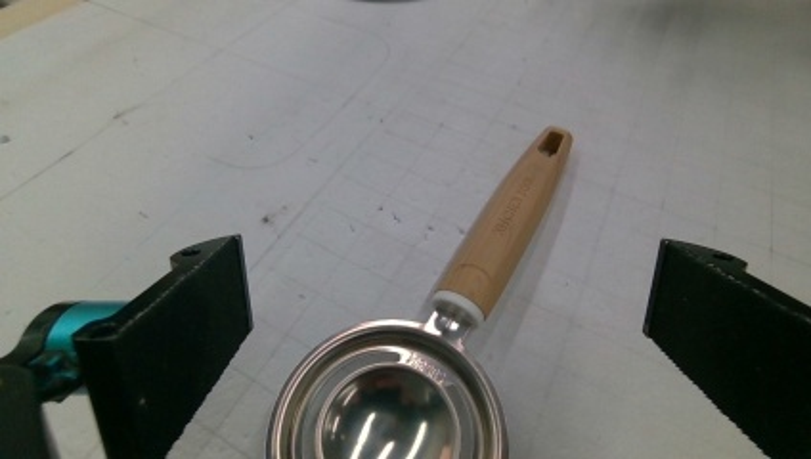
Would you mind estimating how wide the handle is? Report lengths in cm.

2.3 cm

